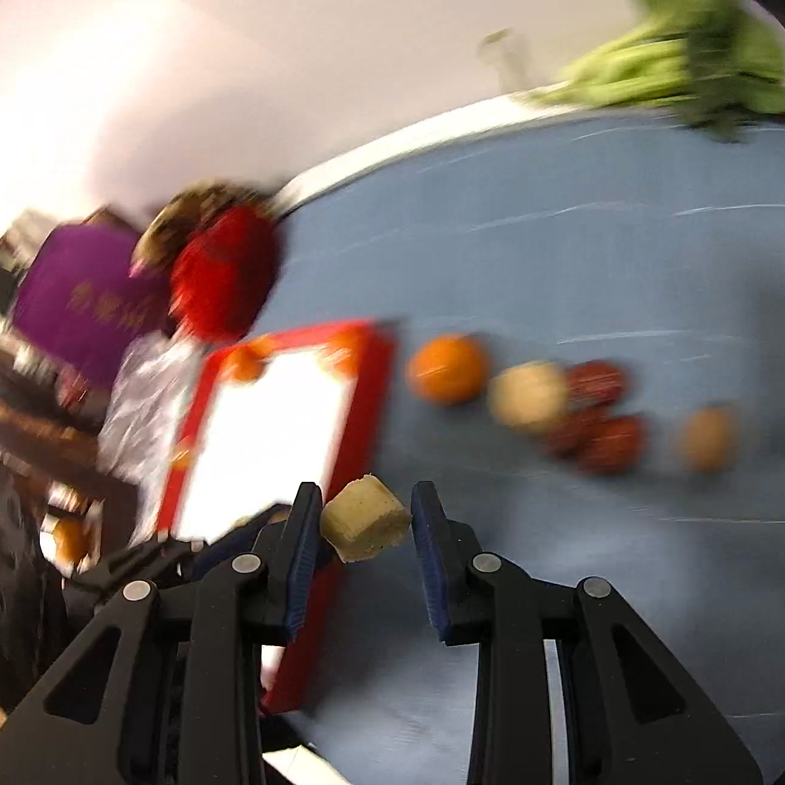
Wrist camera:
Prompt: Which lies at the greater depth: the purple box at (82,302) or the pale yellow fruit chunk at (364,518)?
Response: The purple box, it's more distant.

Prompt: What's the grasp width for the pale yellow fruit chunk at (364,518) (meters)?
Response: It measures about 0.026 m.

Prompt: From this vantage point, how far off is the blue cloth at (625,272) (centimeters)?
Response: The camera is 13.5 cm from the blue cloth at (625,272).

